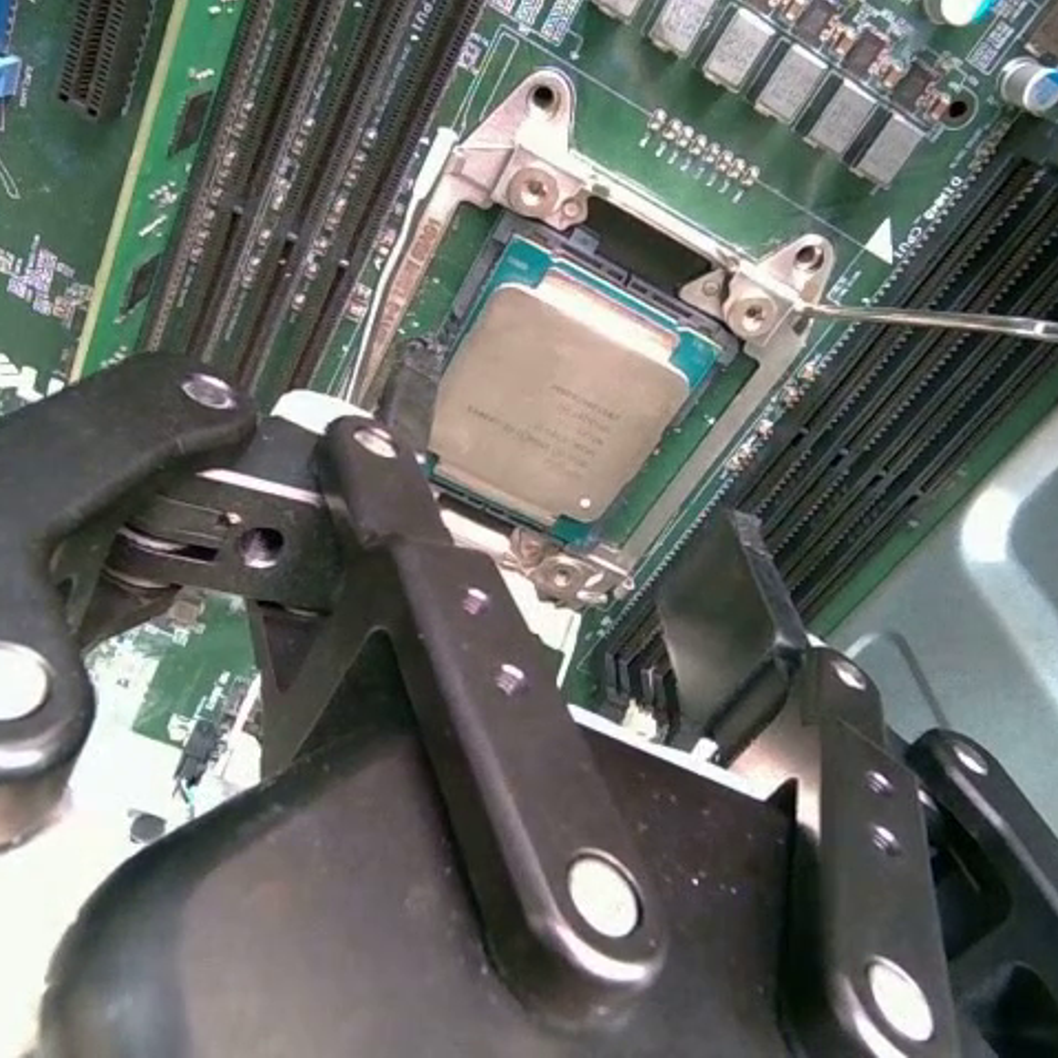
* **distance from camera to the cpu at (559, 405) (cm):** 16.9
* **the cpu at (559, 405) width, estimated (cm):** 4.4
